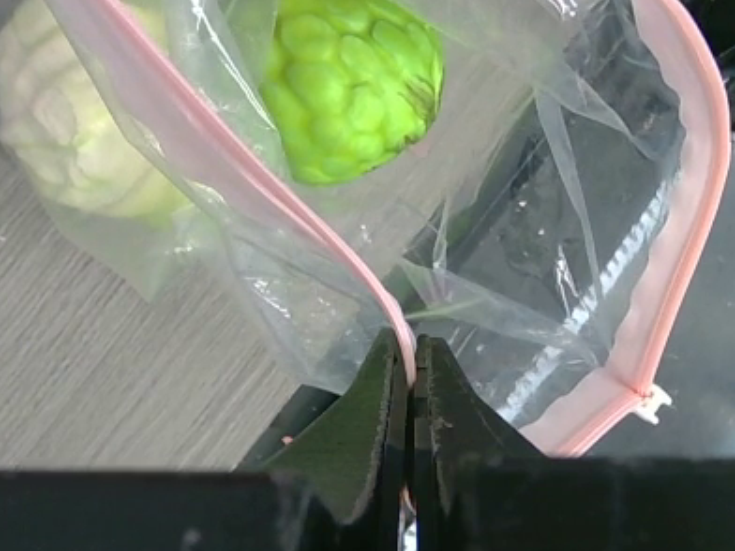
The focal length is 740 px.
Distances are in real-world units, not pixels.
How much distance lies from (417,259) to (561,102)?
0.445 ft

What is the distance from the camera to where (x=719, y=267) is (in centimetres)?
58.8

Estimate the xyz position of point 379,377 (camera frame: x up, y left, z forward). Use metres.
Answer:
(-0.015, -0.002, 0.113)

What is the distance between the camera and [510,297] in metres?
0.496

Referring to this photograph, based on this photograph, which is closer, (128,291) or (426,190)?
(128,291)

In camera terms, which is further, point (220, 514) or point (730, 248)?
point (730, 248)

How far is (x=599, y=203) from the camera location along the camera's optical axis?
1.650 ft

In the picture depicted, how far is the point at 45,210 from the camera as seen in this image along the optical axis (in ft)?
1.059

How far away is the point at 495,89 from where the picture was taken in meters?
0.419

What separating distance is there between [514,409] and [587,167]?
17.9 centimetres

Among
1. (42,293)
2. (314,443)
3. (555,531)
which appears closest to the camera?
(555,531)

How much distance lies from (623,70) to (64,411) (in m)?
0.376

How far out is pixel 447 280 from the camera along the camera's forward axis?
45.8 centimetres

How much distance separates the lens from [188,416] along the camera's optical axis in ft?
1.293

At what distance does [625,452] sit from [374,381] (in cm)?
56.3

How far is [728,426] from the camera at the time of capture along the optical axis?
2.247 ft

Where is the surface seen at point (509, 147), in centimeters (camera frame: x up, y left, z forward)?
(7.8, -8.6, 44.0)
